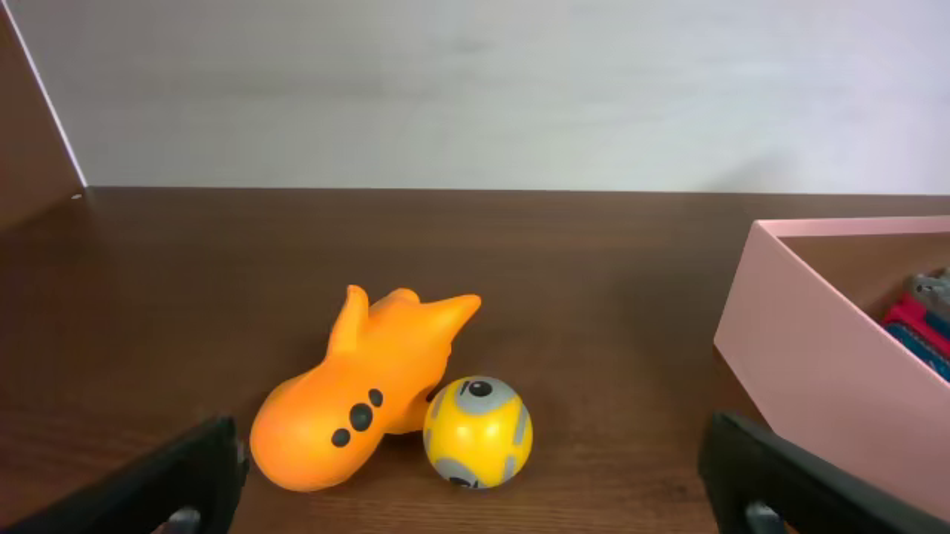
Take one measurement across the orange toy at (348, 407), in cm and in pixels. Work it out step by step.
Actual size ~ 12.8 cm
Opposite edges: (288, 489), (425, 304)
Size in the image = sqrt((425 - 288)**2 + (489 - 304)**2) = 230 px
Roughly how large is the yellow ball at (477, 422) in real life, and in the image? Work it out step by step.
Actual size ~ 5.5 cm
Opposite edges: (477, 377), (477, 488)
Size in the image = 488 - 377 = 111 px
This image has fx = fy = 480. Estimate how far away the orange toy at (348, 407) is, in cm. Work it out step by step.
Depth = focal length * actual size / size in the image = 480 * 12.8 / 230 = 26.7 cm
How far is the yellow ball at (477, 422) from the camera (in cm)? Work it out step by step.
Depth = focal length * actual size / size in the image = 480 * 5.5 / 111 = 23.8 cm
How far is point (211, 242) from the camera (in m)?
0.504
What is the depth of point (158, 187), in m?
0.633
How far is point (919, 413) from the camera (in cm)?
19.1
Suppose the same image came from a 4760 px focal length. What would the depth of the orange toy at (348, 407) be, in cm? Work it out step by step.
Depth = focal length * actual size / size in the image = 4760 * 12.8 / 230 = 264.9 cm
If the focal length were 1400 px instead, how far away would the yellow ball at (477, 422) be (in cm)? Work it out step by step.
Depth = focal length * actual size / size in the image = 1400 * 5.5 / 111 = 69.4 cm
